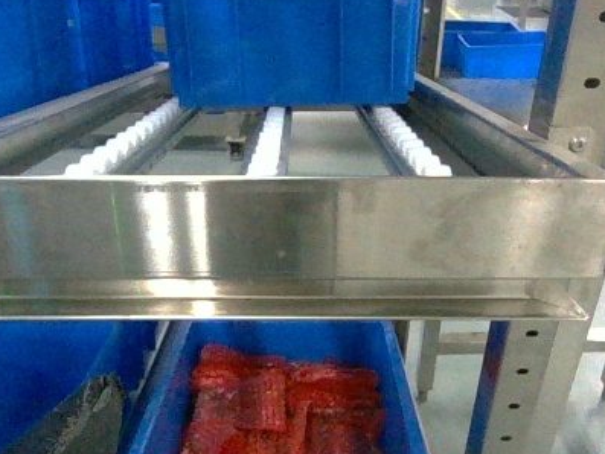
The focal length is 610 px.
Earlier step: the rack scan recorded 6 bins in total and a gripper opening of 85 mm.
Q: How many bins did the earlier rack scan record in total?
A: 6 bins
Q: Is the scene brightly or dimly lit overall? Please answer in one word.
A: Brightly
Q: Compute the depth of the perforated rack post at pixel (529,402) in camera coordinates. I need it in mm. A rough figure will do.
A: 635 mm.
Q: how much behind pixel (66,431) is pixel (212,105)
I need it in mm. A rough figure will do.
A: 768 mm.
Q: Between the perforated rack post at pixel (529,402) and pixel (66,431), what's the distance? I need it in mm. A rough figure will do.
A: 638 mm.
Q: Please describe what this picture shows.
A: The picture shows a metal rack with white roller tracks and a blue container on its upper level, and a blue bin holding red mesh-like items below.
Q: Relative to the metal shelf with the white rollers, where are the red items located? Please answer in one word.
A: Below
